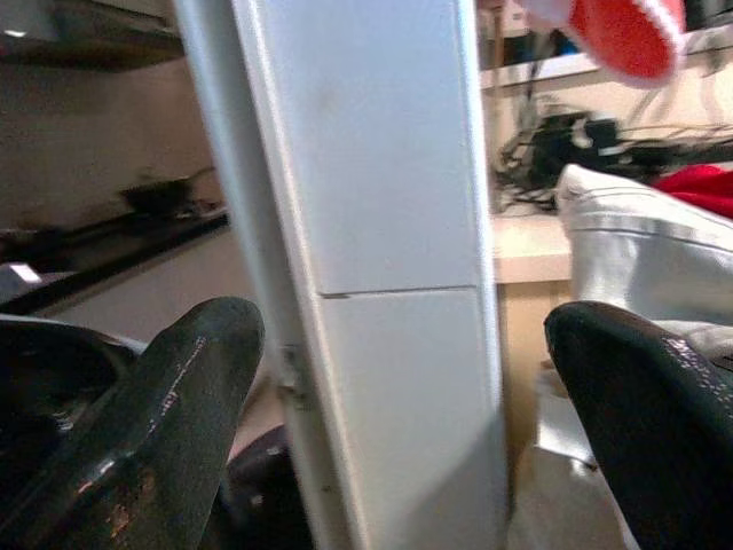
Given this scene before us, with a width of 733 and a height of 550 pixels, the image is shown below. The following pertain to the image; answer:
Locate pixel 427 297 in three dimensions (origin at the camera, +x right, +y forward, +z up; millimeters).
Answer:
(40, 327, -16)

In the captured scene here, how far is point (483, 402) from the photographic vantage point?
348 millimetres

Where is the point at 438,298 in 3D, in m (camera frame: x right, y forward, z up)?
(0.047, 0.326, -0.017)

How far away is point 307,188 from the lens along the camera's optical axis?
314 millimetres

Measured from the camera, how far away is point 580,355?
8.9 cm

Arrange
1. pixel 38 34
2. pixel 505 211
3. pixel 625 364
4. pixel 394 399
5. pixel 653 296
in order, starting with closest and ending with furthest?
pixel 625 364, pixel 653 296, pixel 394 399, pixel 505 211, pixel 38 34

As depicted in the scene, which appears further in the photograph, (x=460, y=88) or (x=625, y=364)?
(x=460, y=88)

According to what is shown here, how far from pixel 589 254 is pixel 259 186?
220 mm

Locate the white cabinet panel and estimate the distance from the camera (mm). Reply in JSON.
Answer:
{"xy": [368, 172], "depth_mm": 304}

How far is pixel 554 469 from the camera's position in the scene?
29.0cm

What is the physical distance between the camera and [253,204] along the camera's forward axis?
317mm

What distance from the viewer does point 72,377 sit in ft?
0.974

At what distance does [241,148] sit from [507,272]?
331 mm

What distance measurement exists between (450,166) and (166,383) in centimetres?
25.8

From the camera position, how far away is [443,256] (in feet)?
1.034

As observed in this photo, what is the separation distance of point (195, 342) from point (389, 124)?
24.5 centimetres

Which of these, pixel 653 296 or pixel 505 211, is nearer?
pixel 653 296

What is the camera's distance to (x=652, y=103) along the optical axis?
2.748ft
